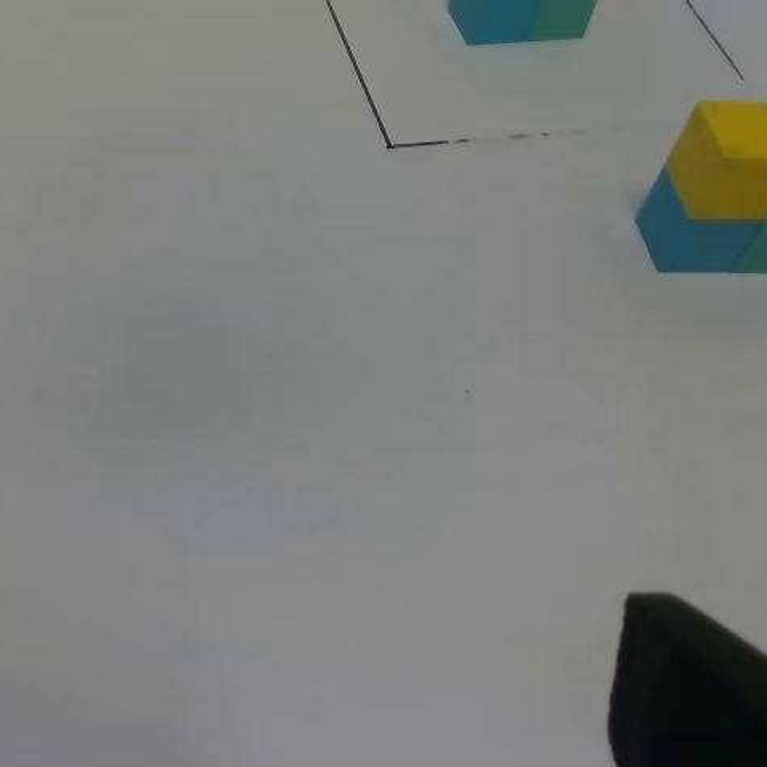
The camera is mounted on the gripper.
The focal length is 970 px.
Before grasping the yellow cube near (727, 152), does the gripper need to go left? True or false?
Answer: False.
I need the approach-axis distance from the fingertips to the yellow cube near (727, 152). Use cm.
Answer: 34.9
